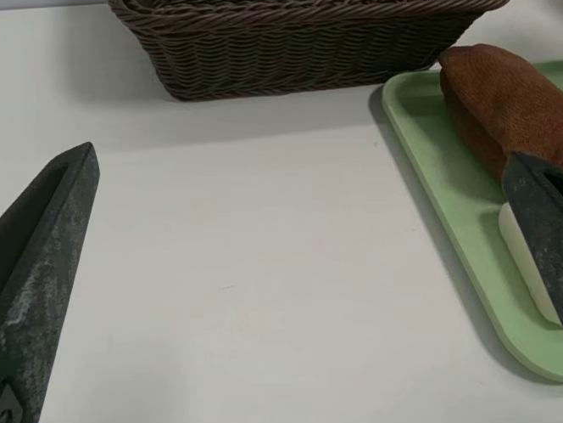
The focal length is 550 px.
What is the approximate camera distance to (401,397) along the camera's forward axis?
0.986 ft

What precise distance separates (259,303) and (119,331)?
3.24 inches

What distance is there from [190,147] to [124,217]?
7.9 cm

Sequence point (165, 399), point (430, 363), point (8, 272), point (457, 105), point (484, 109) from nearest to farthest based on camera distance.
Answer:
point (8, 272) < point (165, 399) < point (430, 363) < point (484, 109) < point (457, 105)

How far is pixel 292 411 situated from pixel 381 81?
291mm

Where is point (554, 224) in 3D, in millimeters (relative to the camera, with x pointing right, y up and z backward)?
(51, -2, -105)

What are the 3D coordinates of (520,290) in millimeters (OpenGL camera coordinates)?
(147, -48, -346)

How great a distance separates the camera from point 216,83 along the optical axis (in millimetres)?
423

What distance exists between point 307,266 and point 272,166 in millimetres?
89

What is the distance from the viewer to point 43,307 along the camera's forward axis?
0.289 feet

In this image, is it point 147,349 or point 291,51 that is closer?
point 147,349

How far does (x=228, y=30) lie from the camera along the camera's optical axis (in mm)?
355

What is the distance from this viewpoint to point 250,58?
40.0 cm

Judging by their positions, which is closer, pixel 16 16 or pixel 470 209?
pixel 470 209

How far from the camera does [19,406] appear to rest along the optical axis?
0.08 m

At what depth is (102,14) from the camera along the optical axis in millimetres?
515

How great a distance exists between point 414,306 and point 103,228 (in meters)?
0.20

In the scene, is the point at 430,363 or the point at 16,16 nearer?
the point at 430,363

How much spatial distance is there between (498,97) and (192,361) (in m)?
0.26

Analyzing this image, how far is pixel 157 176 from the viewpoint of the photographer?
1.273 ft

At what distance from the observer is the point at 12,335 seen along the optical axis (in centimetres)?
7.6

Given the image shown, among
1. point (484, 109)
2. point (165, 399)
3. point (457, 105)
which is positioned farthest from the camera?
point (457, 105)

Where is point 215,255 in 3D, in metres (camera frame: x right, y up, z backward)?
(-0.042, -0.027, -0.349)
